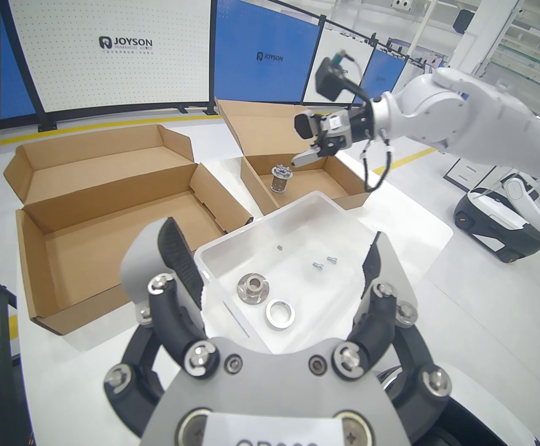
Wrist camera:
Operator: Which one's further back, the white pegboard panel near <126, 43> or the blue panel near <270, 57>? Answer in JSON.
Robot: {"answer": "blue panel"}
Operator: How much is the distance from the white pegboard panel near <126, 43> to the white sticker near <273, 437> (m)? Answer in JSON.
Robot: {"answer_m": 2.02}
Operator: Give me the direct distance from the point at <386, 11> to the blue panel near <270, 57>. [m] Answer in JSON.
Robot: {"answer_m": 3.11}
